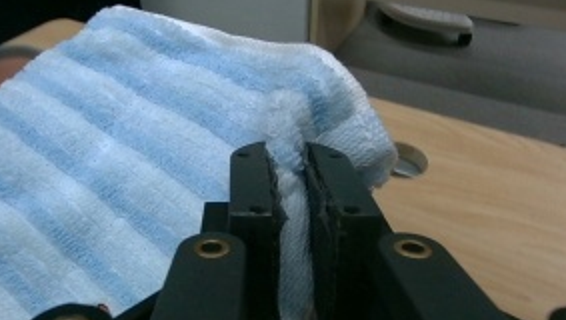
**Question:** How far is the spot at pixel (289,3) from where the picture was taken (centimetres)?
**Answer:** 146.1

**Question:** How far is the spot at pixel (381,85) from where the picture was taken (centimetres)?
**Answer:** 157.4

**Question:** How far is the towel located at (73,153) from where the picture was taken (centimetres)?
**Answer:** 13.4

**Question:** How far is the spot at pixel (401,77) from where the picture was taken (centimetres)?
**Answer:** 161.7

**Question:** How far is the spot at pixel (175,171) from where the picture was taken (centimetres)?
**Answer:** 12.3

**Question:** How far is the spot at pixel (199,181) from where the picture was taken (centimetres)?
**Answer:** 11.7

